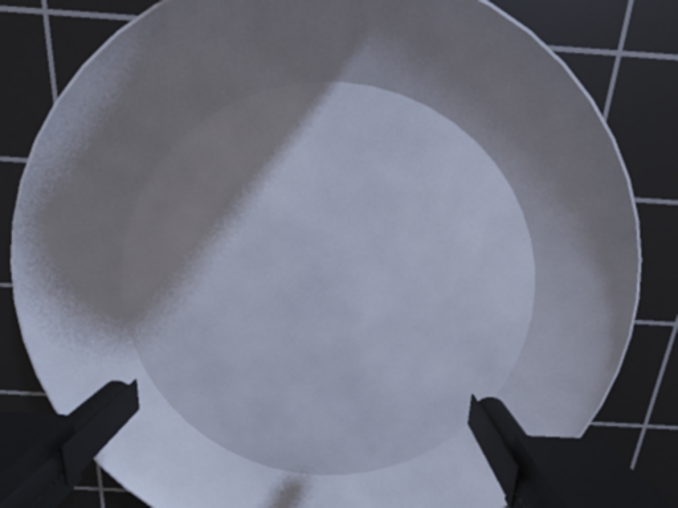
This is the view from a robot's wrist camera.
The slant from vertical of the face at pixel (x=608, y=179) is 54°.
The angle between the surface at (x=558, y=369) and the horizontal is 24°.
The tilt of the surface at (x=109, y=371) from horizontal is 23°.
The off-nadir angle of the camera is 12°.
